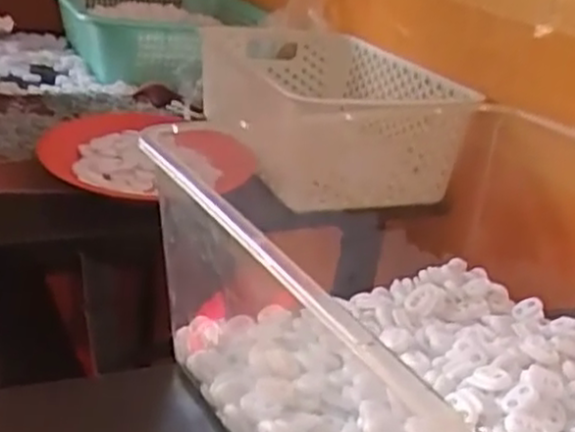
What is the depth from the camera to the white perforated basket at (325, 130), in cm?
83.4
